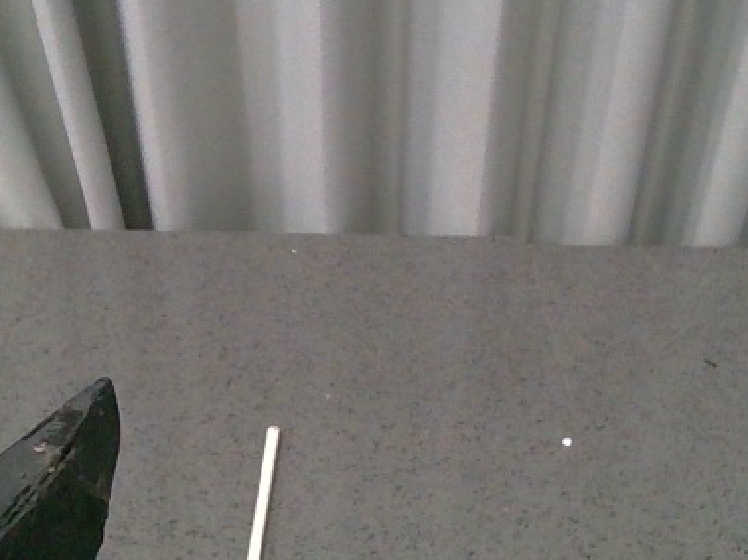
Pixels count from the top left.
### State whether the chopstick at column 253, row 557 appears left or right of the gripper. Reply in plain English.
Confirmed: left.

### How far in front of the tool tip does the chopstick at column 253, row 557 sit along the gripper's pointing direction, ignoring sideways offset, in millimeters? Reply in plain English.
About 190 millimeters, forward only.

